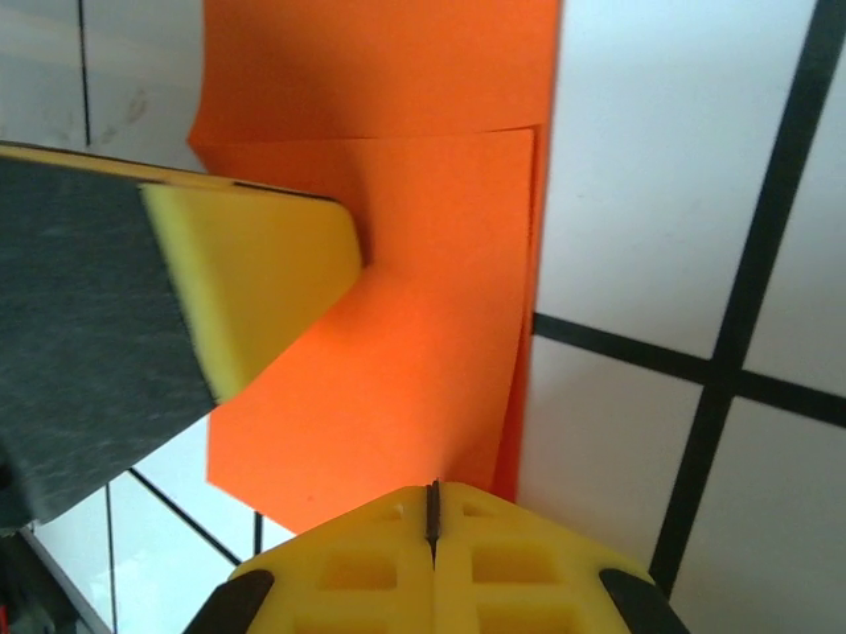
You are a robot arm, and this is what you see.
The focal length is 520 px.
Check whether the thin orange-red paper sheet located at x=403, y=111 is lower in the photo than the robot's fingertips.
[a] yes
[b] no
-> b
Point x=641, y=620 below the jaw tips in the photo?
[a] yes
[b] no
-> a
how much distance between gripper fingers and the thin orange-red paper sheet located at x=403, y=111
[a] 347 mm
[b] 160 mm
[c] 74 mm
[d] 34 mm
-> c
